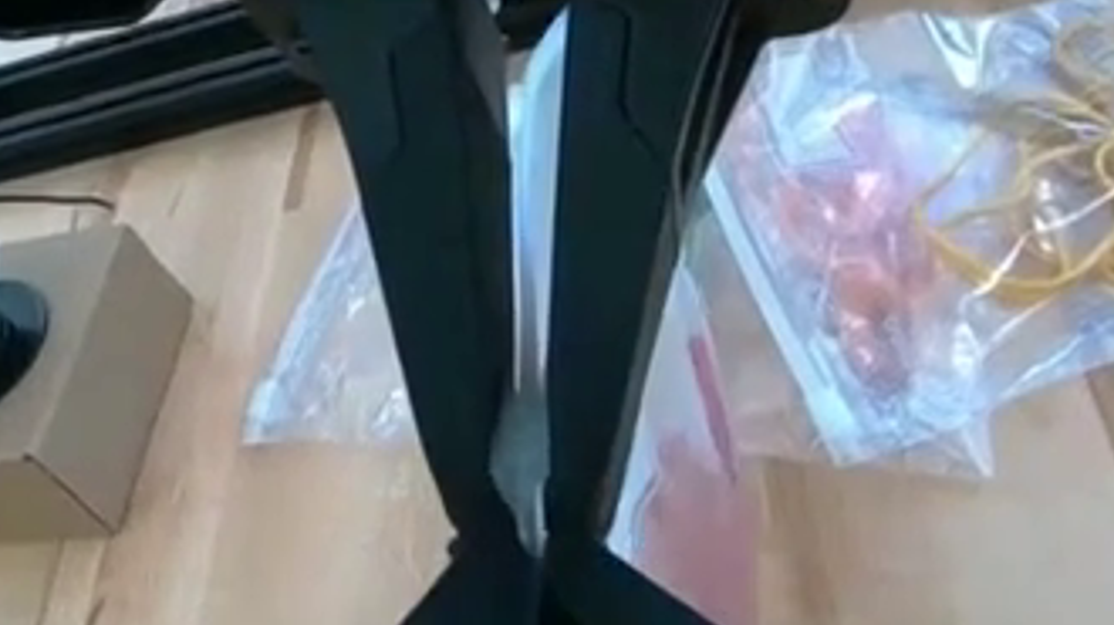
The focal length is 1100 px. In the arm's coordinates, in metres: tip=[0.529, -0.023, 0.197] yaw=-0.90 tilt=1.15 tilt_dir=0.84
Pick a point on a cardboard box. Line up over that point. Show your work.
Cardboard box: pixel (28, 471)
Where the gripper would land: (537, 581)
Gap right in the picture ~ -0.195 m
Gap up in the picture ~ 0.164 m
Picture right, in the arm's axes = (cos(yaw), sin(yaw)) = (cos(-0.90), sin(-0.90)) = (0.622, -0.783)
Picture up, in the arm's axes = (-sin(yaw), cos(yaw)) = (0.783, 0.622)
Move = gap right * picture right + gap up * picture up = -0.195 * (0.622, -0.783) + 0.164 * (0.783, 0.622) = (0.007, 0.255) m
New position = tip + move = (0.529, -0.023) + (0.007, 0.255) = (0.536, 0.232) m
Distance to move = sqrt(0.007**2 + 0.255**2) = 0.255 m
Lined up before moving (within 0.02 m)? 0.255 >= 0.02, so no
